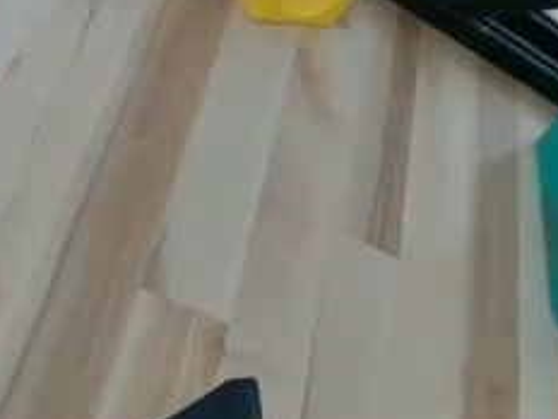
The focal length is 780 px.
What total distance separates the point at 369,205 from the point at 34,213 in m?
0.18

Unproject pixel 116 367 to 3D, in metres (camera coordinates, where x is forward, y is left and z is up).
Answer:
(0.326, 0.066, -0.066)

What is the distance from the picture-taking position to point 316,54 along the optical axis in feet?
1.61

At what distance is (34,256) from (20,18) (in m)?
0.13

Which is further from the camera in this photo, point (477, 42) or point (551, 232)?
point (477, 42)

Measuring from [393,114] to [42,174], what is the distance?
0.23 meters

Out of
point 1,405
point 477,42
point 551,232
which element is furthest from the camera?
point 477,42

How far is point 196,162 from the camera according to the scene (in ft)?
1.32

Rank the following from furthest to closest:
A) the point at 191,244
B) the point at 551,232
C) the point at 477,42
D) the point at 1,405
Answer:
the point at 477,42, the point at 551,232, the point at 191,244, the point at 1,405

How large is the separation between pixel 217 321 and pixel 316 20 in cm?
22.2

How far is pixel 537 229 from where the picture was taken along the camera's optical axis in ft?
1.68

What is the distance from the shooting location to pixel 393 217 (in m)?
0.45

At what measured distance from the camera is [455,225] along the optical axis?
473 millimetres

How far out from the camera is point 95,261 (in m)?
0.35

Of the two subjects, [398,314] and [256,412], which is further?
[398,314]

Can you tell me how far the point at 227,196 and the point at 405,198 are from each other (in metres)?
0.12

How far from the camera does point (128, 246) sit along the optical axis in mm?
359

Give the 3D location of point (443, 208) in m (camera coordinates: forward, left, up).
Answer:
(0.476, -0.103, 0.000)

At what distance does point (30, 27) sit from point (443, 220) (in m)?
0.25

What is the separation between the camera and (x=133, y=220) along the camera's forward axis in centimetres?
36.8

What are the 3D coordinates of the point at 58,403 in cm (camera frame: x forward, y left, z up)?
(30.8, 8.5, -7.6)

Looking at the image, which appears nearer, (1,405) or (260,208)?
(1,405)

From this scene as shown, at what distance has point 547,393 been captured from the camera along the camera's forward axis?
43.7 centimetres
